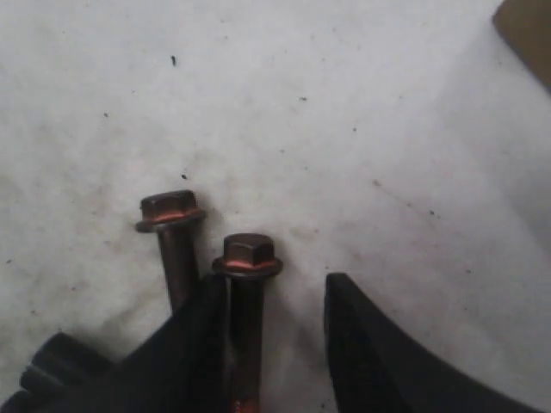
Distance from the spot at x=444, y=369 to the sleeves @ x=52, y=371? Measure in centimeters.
Just about 11.0 cm.
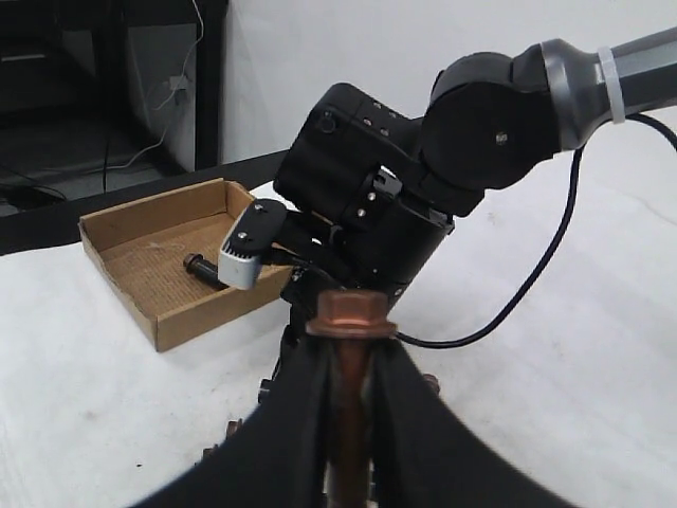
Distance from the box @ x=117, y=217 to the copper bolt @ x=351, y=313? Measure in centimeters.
Just about 44.7 cm.
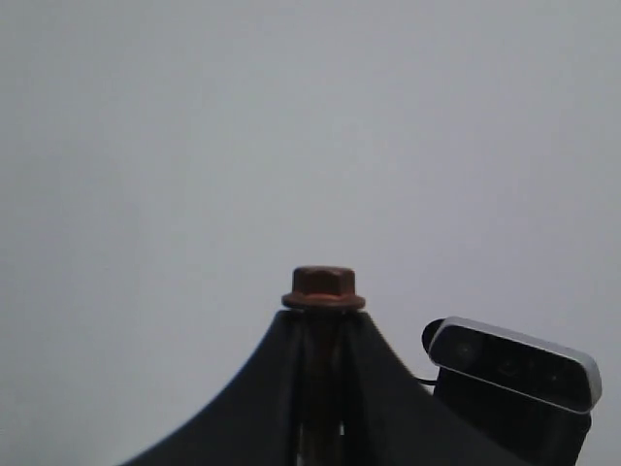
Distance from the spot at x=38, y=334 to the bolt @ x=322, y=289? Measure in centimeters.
Just about 69.7 cm.
